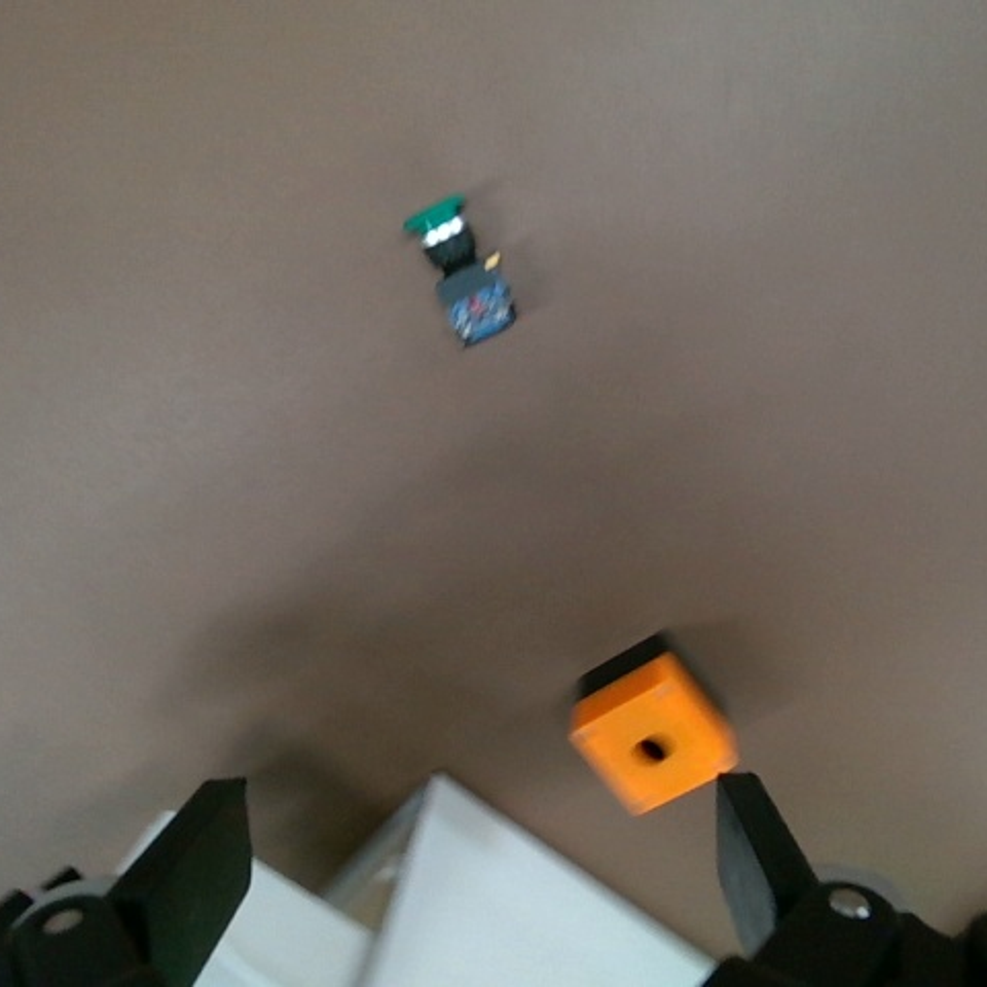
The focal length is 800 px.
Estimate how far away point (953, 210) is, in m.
0.426
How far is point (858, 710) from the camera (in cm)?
54.8
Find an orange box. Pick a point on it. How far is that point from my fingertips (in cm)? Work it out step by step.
Where the fingertips would meet: at (483, 786), depth ~ 16.4 cm
Orange box: at (656, 739), depth ~ 51.6 cm
Forward = object depth - fingertip depth = 51.6 - 16.4 = 35.2 cm
Right of the fingertips ~ 9.0 cm
Down from the fingertips ~ 9.8 cm
Total distance = sqrt(forward**2 + right**2 + down**2) = sqrt(35.2**2 + 9.0**2 + 9.8**2) = 37.6 cm
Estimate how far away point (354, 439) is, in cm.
51.6
